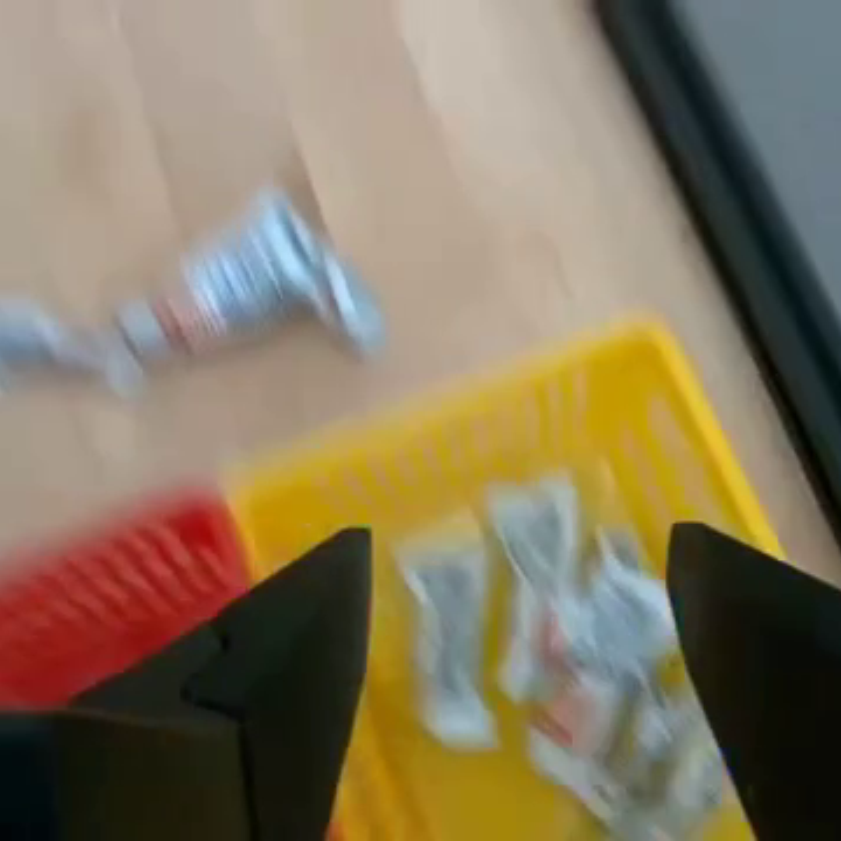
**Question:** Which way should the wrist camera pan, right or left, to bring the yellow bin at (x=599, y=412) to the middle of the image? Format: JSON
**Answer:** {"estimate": "right"}

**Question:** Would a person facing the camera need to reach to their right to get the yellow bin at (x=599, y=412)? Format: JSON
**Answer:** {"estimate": "no"}

